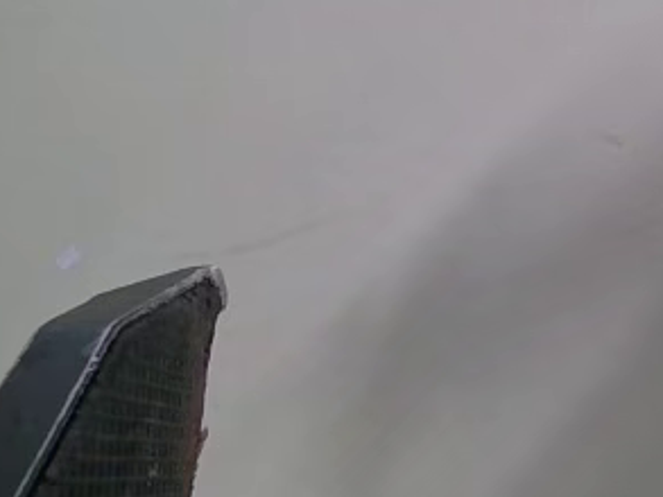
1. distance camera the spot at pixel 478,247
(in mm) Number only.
163
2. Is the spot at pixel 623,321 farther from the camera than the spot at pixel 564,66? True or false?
False.
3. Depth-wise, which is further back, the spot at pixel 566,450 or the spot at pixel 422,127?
spot at pixel 422,127
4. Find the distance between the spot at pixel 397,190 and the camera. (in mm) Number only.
176
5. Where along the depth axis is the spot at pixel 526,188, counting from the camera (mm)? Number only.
165
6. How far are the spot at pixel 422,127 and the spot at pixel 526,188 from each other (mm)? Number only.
27
